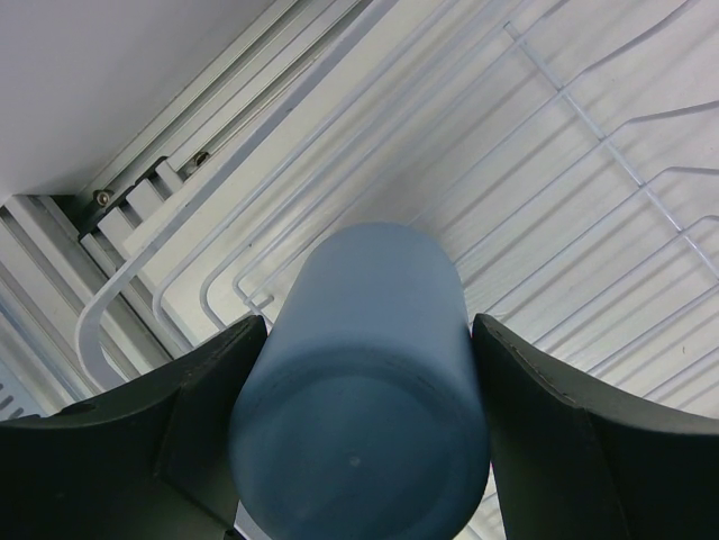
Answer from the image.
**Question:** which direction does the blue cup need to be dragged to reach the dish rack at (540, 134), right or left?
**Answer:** right

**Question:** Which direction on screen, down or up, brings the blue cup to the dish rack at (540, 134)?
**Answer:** up

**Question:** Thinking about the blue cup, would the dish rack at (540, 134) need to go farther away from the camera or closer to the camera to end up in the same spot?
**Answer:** closer

